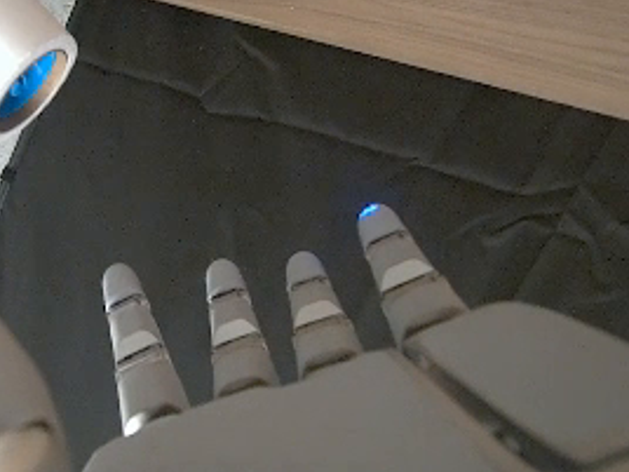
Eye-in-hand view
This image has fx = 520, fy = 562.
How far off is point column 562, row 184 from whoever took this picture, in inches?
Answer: 18.2 inches
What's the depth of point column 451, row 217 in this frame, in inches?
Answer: 19.1 inches
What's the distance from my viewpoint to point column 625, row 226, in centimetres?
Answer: 43.7 centimetres
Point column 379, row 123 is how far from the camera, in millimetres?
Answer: 540 millimetres
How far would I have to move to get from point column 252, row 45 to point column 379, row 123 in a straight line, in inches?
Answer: 8.0 inches
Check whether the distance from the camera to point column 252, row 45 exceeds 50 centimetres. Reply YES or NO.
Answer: YES
